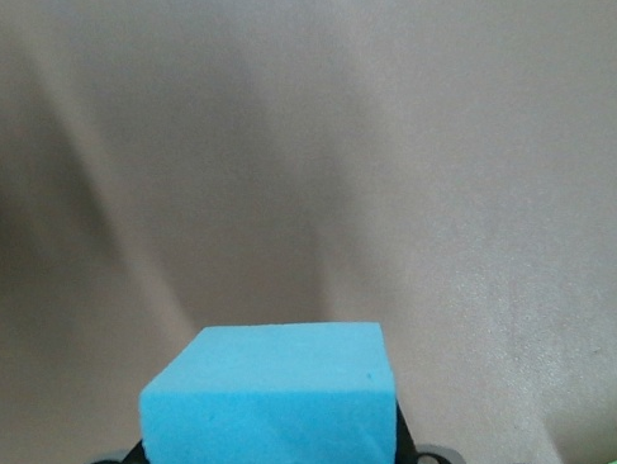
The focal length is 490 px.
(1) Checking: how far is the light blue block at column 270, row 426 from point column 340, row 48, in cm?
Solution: 17.7 cm
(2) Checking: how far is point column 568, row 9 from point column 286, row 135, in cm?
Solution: 13.6 cm
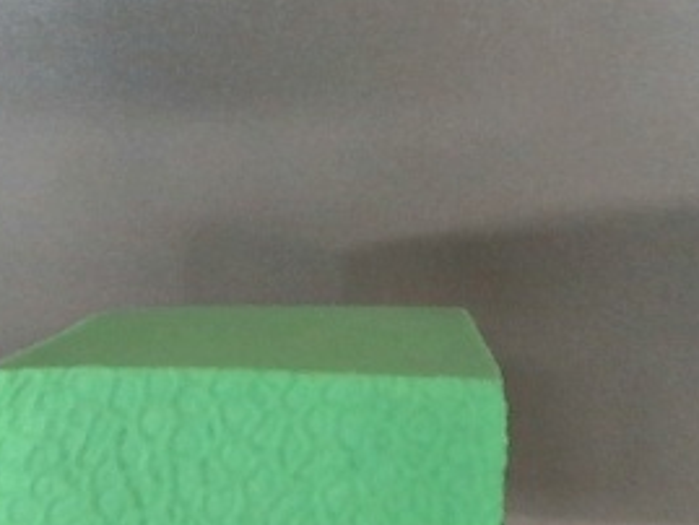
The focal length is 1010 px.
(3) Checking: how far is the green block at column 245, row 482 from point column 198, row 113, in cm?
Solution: 11.6 cm
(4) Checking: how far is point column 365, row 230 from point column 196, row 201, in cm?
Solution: 3.8 cm
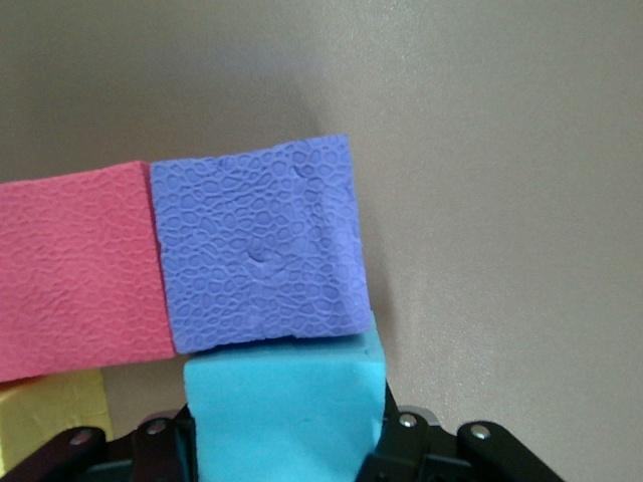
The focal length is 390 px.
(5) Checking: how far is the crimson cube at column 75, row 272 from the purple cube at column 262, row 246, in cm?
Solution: 5.4 cm
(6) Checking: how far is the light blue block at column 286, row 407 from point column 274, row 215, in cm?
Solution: 5.5 cm
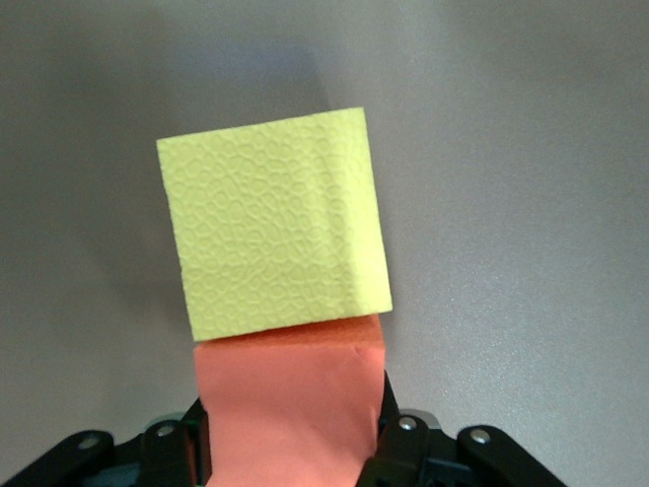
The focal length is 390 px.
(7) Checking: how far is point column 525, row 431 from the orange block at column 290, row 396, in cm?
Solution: 12.2 cm
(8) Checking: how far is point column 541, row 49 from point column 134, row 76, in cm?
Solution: 17.9 cm
